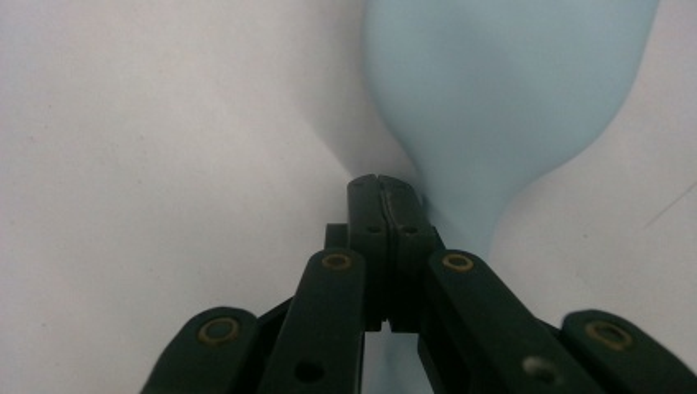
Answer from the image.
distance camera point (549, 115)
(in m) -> About 0.071 m
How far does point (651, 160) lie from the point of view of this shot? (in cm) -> About 12.1 cm
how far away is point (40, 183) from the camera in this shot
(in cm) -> About 12.3 cm
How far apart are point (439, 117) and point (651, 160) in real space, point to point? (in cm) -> About 9.5 cm
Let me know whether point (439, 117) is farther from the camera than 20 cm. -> No
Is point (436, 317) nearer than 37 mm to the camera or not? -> No
